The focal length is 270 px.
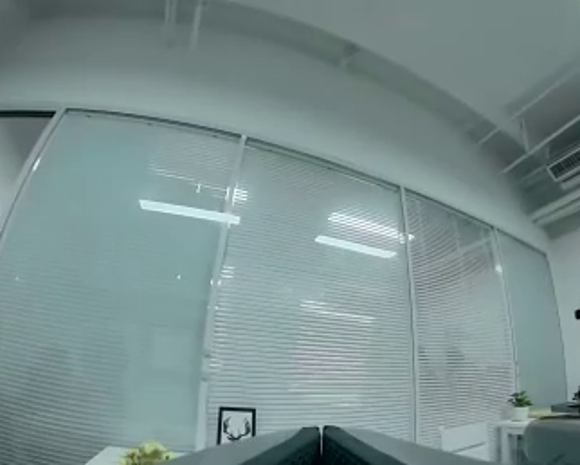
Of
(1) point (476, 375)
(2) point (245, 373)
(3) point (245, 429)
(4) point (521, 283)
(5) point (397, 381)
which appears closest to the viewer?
(3) point (245, 429)

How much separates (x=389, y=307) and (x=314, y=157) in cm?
106.0

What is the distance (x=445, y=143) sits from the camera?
2.447 metres

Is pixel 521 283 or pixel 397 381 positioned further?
pixel 521 283

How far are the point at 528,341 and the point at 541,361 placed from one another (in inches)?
11.20

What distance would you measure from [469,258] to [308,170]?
1399mm

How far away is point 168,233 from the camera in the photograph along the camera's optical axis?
4.216 feet

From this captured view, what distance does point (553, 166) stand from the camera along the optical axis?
2059mm

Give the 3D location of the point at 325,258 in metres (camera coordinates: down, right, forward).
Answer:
(0.141, 0.191, 1.473)

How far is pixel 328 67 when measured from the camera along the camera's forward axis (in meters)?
2.351

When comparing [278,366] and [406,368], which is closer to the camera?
[278,366]

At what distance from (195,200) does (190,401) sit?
962mm

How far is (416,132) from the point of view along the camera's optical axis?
2.336 m

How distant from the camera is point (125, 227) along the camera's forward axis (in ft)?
4.058

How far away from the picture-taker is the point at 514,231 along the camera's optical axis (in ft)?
7.344

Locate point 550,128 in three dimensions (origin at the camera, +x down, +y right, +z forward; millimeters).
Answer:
(-1274, 2712, 2183)

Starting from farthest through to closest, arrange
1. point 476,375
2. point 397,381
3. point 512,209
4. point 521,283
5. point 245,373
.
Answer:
1. point 512,209
2. point 521,283
3. point 476,375
4. point 397,381
5. point 245,373

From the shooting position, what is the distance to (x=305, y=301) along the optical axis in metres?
1.322

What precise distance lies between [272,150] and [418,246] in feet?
3.750

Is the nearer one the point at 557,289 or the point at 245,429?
the point at 245,429

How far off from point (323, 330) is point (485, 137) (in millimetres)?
2719

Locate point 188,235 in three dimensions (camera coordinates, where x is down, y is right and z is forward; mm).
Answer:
(4, -495, 1308)

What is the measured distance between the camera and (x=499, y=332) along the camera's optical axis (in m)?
1.640
